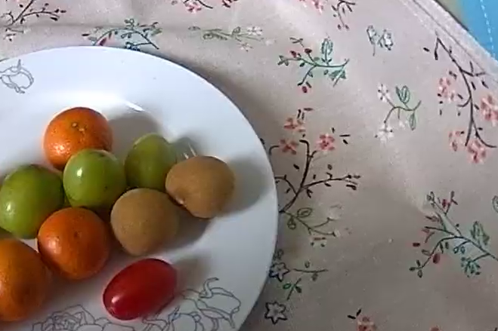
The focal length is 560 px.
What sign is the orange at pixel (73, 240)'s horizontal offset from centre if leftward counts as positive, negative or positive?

Positive

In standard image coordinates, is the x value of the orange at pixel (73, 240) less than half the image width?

Yes

